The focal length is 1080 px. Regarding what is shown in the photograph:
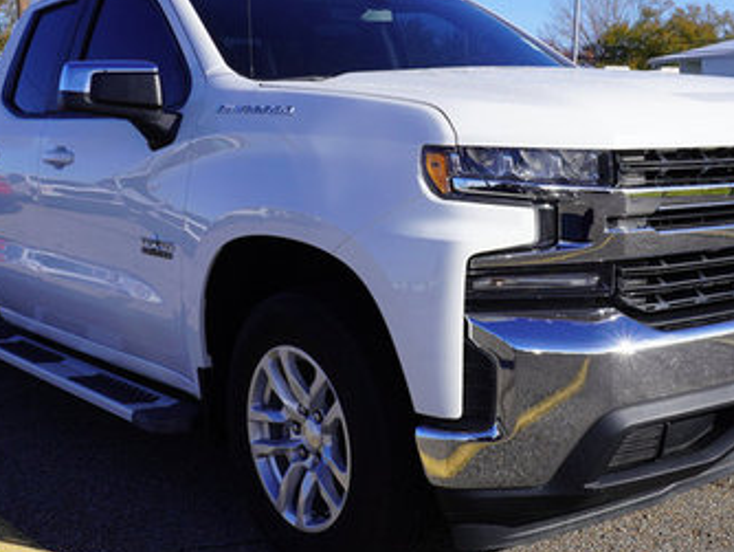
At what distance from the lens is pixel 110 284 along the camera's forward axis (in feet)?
13.4

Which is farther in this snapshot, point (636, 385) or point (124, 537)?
point (124, 537)

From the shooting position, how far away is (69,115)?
4.50 meters

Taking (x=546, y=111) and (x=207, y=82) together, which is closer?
(x=546, y=111)

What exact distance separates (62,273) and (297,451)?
1.66 metres

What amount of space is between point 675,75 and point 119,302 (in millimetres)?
2190

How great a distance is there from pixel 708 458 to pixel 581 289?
0.57m

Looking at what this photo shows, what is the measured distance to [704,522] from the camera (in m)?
3.56

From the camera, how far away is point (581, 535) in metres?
3.53

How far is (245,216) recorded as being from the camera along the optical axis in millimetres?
3276

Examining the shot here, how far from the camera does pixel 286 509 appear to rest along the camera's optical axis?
3.33 meters

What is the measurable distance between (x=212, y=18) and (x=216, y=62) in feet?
1.06

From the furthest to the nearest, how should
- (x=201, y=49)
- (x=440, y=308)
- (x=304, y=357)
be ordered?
(x=201, y=49), (x=304, y=357), (x=440, y=308)

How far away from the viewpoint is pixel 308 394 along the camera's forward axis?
126 inches

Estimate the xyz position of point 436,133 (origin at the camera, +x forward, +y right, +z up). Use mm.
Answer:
(2735, 176, 364)

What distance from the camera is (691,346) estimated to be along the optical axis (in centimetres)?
276

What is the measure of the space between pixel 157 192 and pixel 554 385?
170 cm

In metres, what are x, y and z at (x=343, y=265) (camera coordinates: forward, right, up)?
(3.02, -0.06, 0.03)

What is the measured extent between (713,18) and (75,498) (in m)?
77.6

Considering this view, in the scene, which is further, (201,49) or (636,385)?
(201,49)

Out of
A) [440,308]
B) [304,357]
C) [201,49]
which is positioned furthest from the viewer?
[201,49]

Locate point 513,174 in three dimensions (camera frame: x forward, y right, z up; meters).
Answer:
(2.71, 0.37, 0.26)

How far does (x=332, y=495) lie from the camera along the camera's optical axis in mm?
3163
